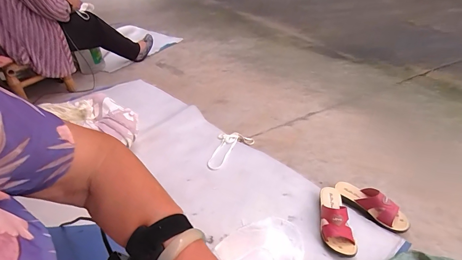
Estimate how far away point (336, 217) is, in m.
0.843
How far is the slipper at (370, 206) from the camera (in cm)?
92.4
